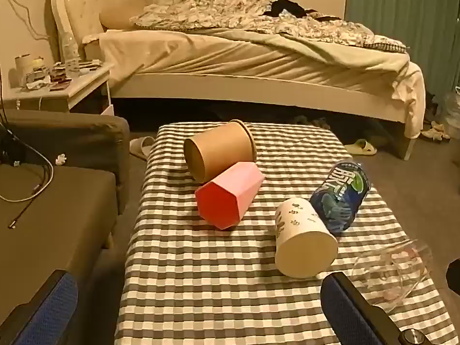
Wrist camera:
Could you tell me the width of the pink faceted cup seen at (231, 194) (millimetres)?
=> Approximately 58 mm.
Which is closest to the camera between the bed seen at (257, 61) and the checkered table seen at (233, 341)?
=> The checkered table.
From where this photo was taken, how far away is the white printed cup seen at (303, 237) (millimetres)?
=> Approximately 293 mm.
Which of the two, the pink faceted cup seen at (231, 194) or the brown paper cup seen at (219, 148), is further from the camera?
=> The brown paper cup.
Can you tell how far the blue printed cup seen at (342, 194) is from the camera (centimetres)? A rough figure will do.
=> Approximately 34 cm.
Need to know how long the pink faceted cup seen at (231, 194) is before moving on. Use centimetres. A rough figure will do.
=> Approximately 11 cm.
